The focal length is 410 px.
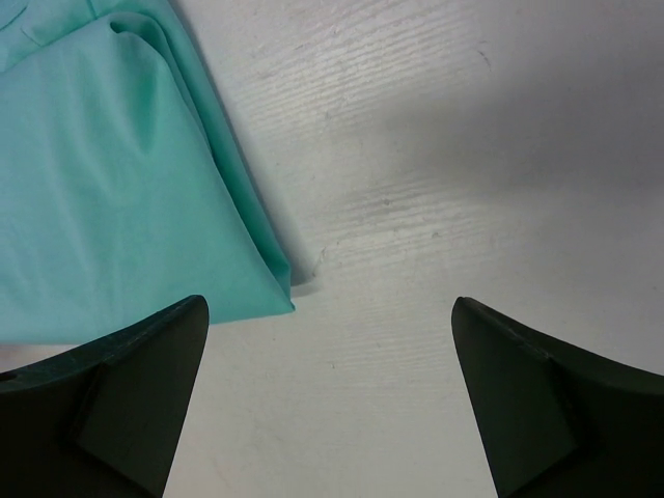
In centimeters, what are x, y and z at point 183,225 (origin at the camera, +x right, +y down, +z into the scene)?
(-8.3, -1.2, 23.1)

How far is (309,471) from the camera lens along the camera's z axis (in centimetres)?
32.8

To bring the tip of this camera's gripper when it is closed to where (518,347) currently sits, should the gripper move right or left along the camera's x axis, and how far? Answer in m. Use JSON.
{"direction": "right", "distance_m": 0.047}

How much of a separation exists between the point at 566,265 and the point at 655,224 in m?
0.037

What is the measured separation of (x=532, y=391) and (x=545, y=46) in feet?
0.437

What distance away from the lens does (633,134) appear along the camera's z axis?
0.518 ft

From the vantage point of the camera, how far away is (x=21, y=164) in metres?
0.250

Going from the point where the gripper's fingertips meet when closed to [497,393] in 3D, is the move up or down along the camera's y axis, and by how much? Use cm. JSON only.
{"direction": "down", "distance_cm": 2.0}

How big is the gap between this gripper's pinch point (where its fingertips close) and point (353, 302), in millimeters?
91

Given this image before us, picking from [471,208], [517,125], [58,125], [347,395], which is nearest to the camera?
[517,125]

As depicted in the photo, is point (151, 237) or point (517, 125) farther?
point (151, 237)

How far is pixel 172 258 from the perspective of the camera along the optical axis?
245mm

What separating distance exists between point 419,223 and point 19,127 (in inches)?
9.34

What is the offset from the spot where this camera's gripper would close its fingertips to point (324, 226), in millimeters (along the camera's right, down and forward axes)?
(0, -30, 72)

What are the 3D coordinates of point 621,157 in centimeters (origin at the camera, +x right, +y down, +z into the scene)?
(11.8, -3.6, 16.2)

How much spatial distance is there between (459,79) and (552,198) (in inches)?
2.60

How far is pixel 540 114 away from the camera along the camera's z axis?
0.542ft

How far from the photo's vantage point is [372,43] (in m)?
0.174

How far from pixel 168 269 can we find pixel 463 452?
22.2cm

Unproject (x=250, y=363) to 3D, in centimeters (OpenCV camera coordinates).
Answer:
(-5.7, 8.3, 29.1)

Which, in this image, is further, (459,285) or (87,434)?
(459,285)

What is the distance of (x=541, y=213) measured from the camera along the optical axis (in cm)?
18.2

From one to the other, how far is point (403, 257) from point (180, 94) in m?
0.138

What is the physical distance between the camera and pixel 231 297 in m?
0.243

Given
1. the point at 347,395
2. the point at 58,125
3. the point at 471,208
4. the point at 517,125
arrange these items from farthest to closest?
1. the point at 347,395
2. the point at 58,125
3. the point at 471,208
4. the point at 517,125

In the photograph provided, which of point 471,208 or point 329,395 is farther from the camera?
point 329,395

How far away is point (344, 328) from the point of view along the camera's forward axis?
0.815 feet
